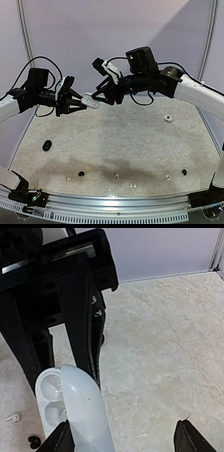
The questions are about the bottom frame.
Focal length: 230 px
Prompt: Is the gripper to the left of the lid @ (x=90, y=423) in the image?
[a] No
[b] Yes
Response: a

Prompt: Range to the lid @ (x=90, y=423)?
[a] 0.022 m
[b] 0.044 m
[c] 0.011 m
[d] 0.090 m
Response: d

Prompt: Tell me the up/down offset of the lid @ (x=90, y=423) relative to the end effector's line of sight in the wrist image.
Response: 0.007 m up

